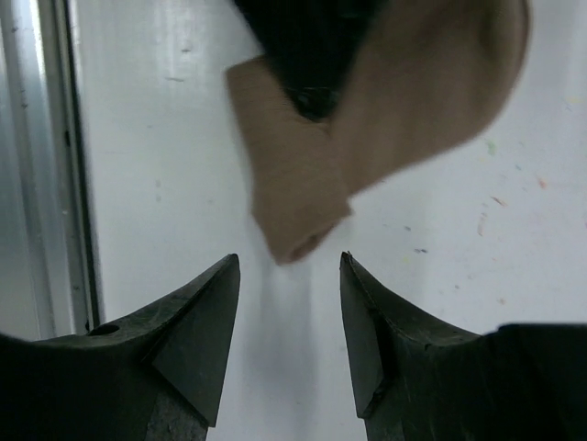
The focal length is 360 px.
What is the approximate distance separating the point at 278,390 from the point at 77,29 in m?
0.223

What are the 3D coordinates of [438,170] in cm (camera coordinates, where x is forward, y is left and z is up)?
(20.0, -7.7, 2.7)

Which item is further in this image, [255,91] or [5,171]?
[5,171]

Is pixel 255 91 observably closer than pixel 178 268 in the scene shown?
Yes

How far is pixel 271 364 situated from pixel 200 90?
0.524 ft

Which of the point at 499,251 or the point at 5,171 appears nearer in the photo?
the point at 5,171

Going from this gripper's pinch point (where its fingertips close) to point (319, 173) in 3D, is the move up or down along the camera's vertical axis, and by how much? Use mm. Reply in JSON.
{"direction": "up", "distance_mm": 39}

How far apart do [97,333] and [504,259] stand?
21.5cm

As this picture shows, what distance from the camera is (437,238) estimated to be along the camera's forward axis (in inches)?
8.19

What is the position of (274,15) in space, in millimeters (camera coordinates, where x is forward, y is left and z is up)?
(129, 10, 73)

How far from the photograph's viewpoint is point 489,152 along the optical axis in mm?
200

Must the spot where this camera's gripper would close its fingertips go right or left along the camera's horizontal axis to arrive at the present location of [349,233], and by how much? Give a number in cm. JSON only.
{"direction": "right", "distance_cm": 3.3}

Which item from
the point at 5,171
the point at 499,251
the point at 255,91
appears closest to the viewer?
the point at 255,91

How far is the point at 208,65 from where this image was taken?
18.0cm

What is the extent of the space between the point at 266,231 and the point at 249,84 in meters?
0.066

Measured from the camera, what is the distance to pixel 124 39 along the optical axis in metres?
0.174

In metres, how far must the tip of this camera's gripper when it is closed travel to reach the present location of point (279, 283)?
0.060

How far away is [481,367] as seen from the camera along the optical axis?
0.039 meters

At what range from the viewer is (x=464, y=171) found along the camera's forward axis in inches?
7.91

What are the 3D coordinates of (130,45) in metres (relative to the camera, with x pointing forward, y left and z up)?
(0.175, 0.083, 0.085)

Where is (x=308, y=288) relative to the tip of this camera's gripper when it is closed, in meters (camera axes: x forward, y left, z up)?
(0.059, -0.010, -0.022)

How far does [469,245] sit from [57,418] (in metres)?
0.210

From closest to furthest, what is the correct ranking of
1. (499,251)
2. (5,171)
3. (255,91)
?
1. (255,91)
2. (5,171)
3. (499,251)

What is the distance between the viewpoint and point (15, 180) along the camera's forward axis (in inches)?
7.16

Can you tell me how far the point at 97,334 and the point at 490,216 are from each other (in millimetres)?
204

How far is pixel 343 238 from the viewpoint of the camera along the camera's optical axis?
0.668 feet

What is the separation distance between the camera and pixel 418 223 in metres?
0.205
